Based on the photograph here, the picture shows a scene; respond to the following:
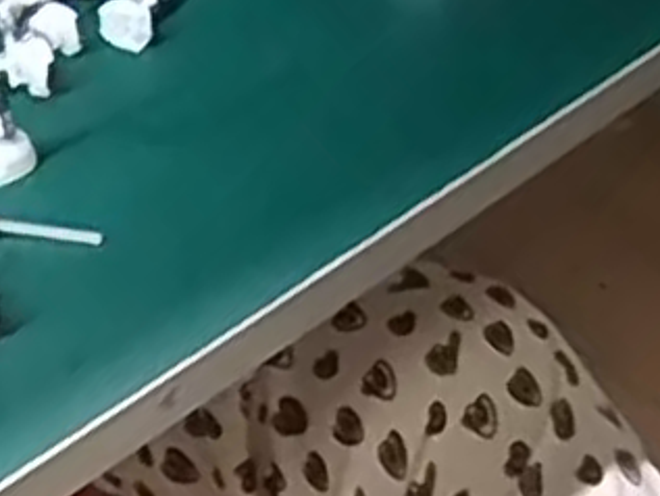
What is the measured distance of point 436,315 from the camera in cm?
58.5

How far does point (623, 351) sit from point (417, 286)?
72.4cm

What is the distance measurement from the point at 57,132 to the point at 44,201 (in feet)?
0.112

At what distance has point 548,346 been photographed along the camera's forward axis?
582 millimetres

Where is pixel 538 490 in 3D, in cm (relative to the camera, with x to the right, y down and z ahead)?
(8.3, 9.7, 53.0)

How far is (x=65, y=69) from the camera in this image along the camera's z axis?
17.64 inches

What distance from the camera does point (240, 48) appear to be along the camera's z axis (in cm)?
47.0

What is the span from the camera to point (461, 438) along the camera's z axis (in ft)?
1.821

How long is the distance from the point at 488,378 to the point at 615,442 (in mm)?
60

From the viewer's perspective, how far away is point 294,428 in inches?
23.40

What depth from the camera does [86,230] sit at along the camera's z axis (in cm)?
38.7

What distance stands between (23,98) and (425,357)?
22.4 cm

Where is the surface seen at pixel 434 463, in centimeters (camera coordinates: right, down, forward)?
(4.4, 9.1, 55.5)

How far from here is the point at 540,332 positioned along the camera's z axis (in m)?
0.589

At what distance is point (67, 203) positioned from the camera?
1.312ft

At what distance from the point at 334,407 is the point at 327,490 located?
1.47 inches

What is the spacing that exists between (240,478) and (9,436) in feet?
0.944

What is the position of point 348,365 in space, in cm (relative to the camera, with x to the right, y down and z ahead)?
(0.8, 5.3, 58.5)
